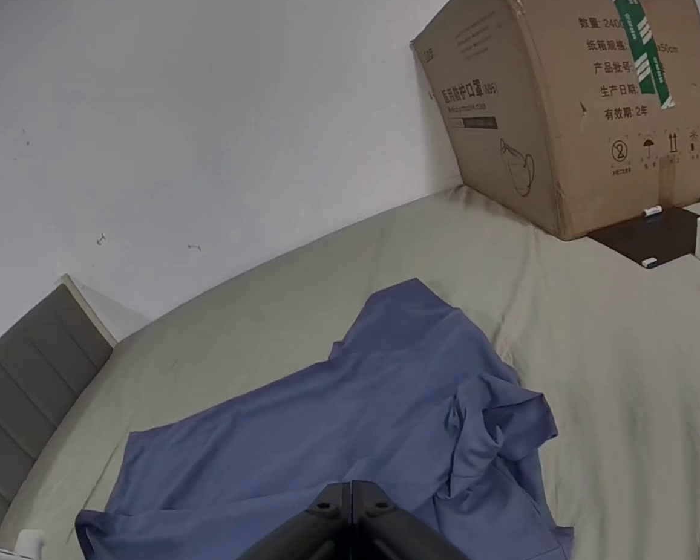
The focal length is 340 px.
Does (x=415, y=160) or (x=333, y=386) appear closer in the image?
(x=333, y=386)

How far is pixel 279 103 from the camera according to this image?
0.981 meters

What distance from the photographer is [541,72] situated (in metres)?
0.433

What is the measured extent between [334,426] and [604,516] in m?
0.293

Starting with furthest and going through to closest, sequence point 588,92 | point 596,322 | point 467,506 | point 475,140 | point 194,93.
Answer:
point 194,93
point 475,140
point 588,92
point 596,322
point 467,506

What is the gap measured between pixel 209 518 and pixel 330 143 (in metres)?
1.022

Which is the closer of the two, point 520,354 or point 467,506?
point 467,506

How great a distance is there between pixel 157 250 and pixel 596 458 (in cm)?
132.2

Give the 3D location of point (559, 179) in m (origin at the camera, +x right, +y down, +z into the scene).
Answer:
(0.351, -0.186, 0.508)

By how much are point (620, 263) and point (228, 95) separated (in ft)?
3.584

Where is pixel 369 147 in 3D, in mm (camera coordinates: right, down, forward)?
(63, -423, 1053)

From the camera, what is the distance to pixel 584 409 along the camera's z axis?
26.3 centimetres

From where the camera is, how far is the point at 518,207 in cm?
71.6

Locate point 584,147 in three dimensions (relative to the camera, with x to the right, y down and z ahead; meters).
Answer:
(0.391, -0.244, 0.476)

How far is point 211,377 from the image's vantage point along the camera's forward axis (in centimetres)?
59.9

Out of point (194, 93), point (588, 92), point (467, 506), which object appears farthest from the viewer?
point (194, 93)

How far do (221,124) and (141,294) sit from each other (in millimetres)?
710

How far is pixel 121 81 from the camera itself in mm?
883

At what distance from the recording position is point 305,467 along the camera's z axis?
325 mm

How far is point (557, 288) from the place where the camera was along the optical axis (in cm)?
43.7

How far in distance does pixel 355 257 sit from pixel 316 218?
358mm

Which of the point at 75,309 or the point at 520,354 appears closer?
the point at 520,354

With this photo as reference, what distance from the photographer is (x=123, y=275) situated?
45.51 inches
